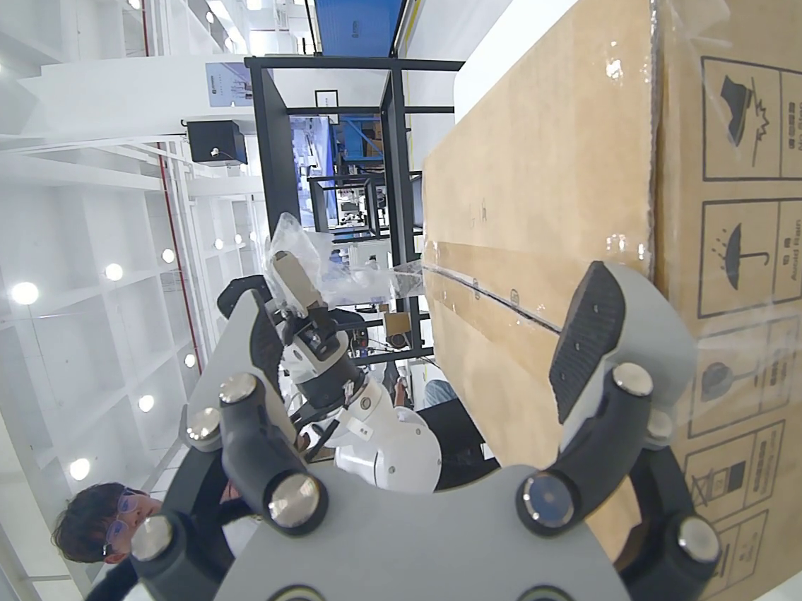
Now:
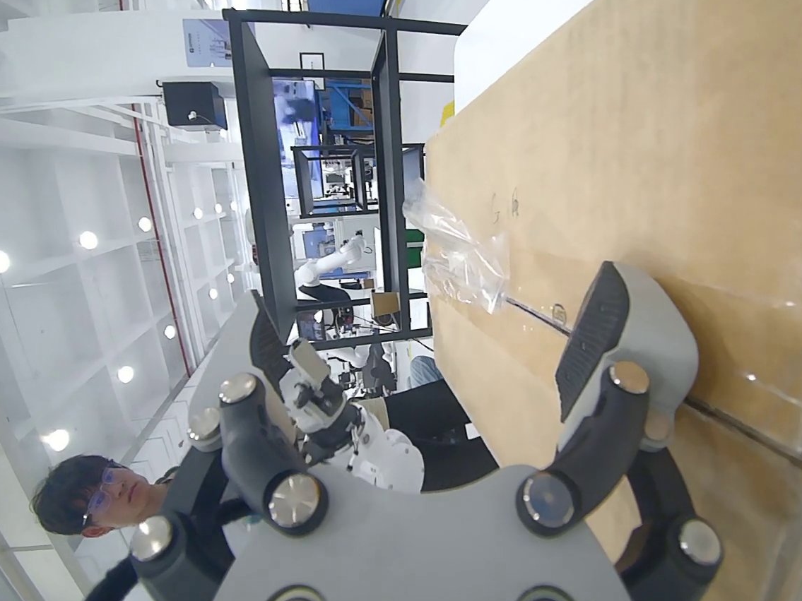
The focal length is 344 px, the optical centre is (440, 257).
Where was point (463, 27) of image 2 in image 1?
[461, 63]
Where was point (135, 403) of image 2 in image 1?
[154, 432]
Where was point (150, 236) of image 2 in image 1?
[173, 267]
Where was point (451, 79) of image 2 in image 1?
[451, 110]
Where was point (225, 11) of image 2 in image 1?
[246, 59]
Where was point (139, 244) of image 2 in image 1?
[162, 275]
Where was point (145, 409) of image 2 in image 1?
[164, 439]
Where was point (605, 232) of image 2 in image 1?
[540, 232]
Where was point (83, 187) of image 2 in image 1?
[110, 221]
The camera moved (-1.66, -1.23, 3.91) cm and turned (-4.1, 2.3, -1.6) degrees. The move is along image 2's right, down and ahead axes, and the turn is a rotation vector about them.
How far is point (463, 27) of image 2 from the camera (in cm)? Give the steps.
Same point in image 1: (461, 63)
Lens distortion: too large to triangulate
Estimated depth ≈ 84.3 cm
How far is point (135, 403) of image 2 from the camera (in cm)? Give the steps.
Same point in image 1: (154, 432)
Lens distortion: too large to triangulate
Estimated depth ≈ 379.8 cm
